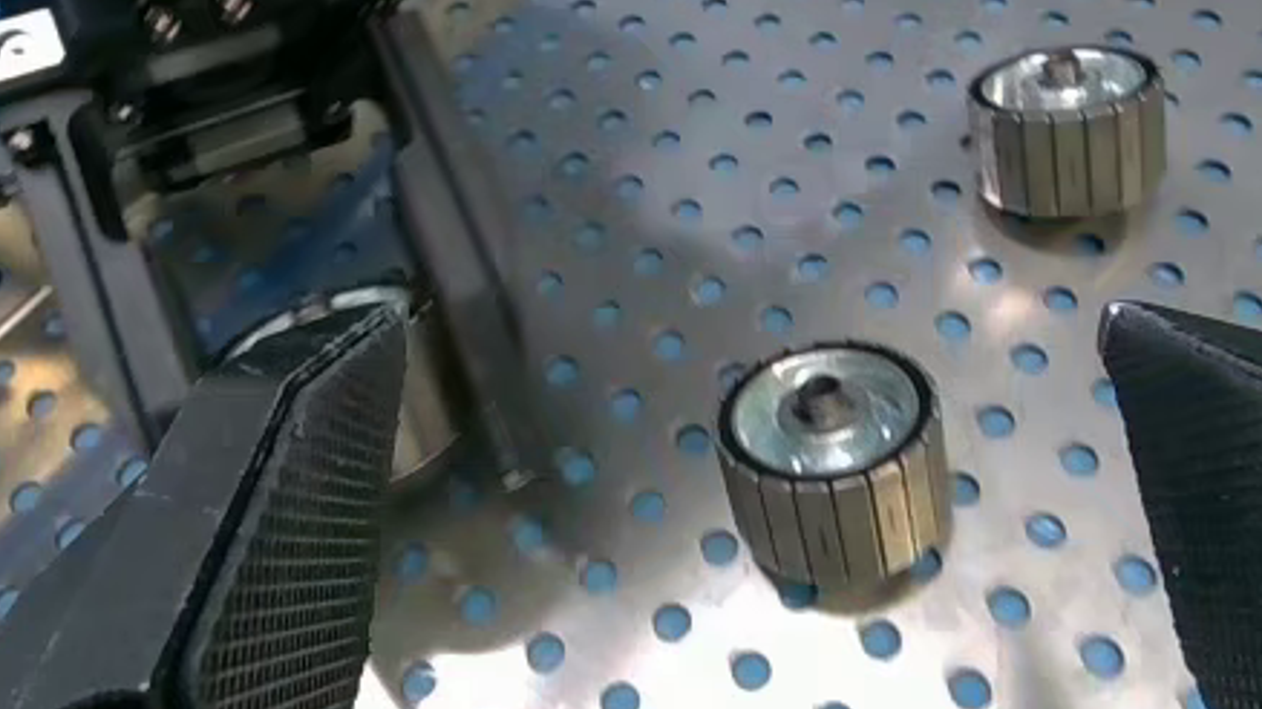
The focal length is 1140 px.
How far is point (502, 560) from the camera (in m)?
0.211
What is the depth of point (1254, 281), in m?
0.228
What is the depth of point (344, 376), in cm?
8.5
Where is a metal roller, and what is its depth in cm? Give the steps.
Pixel: (828, 433)
Edges: (812, 350), (858, 585)
Size in pixels = sqrt((858 - 812)^2 + (585 - 350)^2) = 239 px
Real size: about 4.0 cm
Distance from the camera = focal length * real size / size in pixels = 1140 * 4.0 / 239 = 19.1 cm
